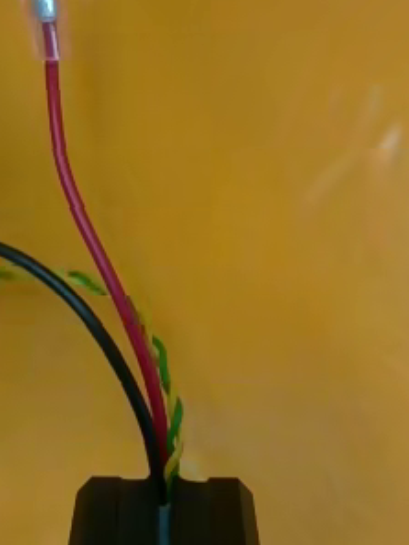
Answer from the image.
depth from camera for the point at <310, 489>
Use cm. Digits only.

15.4

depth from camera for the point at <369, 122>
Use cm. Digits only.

12.7

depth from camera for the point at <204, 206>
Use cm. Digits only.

13.1

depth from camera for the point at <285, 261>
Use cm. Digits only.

13.6

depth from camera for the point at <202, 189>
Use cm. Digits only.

13.0

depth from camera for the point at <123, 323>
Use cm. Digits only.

13.8

